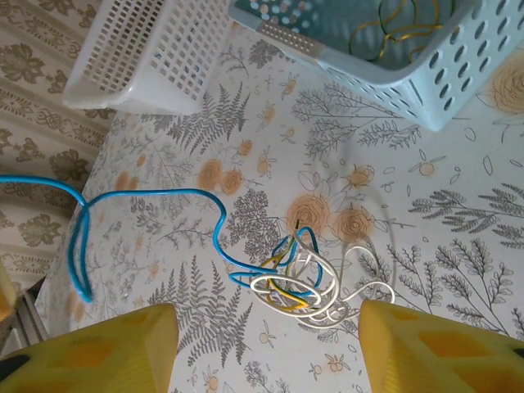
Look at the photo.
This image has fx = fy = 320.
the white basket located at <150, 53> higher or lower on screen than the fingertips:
higher
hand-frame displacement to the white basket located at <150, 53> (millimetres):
left 116, up 67, forward 287
